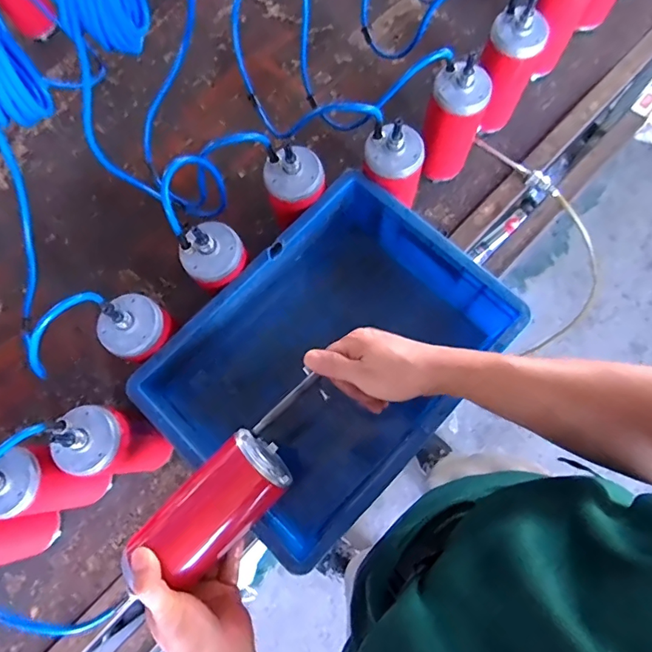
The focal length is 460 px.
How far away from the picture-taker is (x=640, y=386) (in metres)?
0.382

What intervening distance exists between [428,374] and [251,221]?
0.441 meters

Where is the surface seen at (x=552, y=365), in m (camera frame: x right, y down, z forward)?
(0.204, 0.036, 0.419)

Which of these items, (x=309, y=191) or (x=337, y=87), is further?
(x=337, y=87)

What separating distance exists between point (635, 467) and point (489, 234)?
1223 millimetres

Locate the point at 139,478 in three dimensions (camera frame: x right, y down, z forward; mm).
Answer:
(-266, 217, 662)

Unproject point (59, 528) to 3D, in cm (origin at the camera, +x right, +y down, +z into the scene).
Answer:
(-36.8, 28.0, 64.1)

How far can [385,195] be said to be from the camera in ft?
1.937

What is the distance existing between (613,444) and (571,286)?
1248mm

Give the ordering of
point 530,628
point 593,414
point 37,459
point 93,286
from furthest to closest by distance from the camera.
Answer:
point 93,286 → point 37,459 → point 593,414 → point 530,628

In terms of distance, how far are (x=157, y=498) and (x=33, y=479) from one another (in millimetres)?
185

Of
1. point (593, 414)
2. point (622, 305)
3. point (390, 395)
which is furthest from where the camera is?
point (622, 305)

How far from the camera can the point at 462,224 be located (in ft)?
2.476

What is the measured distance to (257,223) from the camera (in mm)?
759

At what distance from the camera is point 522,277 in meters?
1.536

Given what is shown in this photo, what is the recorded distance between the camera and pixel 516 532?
35.5 centimetres

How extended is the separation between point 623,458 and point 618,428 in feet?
0.106

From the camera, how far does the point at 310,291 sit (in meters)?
0.674

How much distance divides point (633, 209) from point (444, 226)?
1192 millimetres

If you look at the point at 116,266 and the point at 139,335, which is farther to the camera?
the point at 116,266

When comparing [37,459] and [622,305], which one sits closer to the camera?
[37,459]

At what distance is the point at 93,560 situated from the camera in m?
0.626

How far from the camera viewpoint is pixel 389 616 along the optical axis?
0.363m
